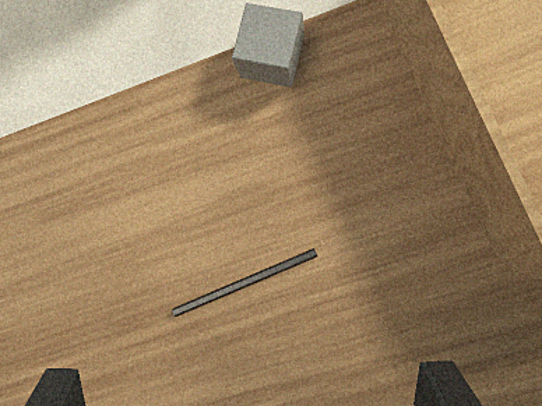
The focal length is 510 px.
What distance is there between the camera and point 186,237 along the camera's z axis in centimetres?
21.5

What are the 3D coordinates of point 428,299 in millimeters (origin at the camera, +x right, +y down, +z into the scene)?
(62, 38, 203)

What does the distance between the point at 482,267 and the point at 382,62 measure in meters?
0.09

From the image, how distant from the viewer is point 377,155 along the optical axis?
211mm

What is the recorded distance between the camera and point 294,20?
19.7 cm

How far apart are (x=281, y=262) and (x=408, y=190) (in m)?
0.06

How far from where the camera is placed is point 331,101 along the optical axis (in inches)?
8.48

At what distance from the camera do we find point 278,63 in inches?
7.70

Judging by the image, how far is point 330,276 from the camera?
208mm

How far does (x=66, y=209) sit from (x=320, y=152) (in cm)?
11.6

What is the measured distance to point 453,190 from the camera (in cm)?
20.7

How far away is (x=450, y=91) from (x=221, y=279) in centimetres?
11.3

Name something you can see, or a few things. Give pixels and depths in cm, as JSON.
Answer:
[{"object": "block", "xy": [268, 45], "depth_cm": 19.7}]

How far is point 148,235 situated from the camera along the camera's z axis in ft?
0.71

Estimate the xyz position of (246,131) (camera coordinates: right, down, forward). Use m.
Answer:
(-0.011, -0.030, 0.218)
